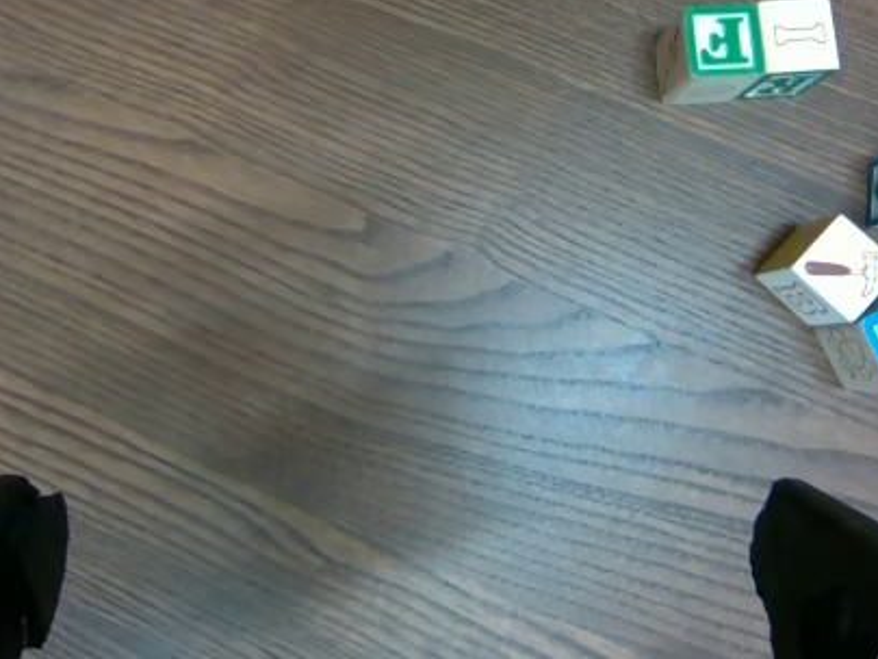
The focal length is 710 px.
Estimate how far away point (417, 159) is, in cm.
30.3
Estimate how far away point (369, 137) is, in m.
0.305
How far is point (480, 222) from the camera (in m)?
0.299
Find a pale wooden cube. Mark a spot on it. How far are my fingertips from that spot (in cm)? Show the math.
Where the fingertips would meet: at (374, 521), depth ≈ 9.5 cm
Pale wooden cube: at (829, 269), depth ≈ 26.5 cm
Forward = object depth - fingertip depth = 26.5 - 9.5 = 17.0 cm
Right of the fingertips ≈ 17.1 cm
Down from the fingertips ≈ -3.5 cm
Total distance = sqrt(forward^2 + right^2 + down^2) = sqrt(17.0^2 + 17.1^2 + (-3.5)^2) = 24.4 cm
